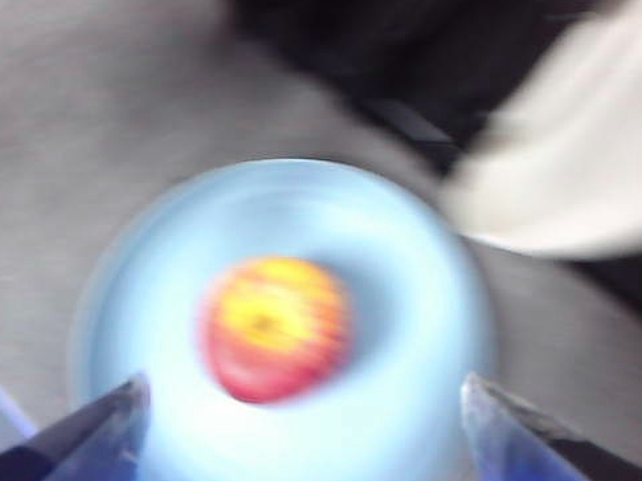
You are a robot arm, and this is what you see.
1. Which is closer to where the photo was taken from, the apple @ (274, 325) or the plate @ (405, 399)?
apple
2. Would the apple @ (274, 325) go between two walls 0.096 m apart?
yes
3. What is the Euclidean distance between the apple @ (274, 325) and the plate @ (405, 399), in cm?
8.8
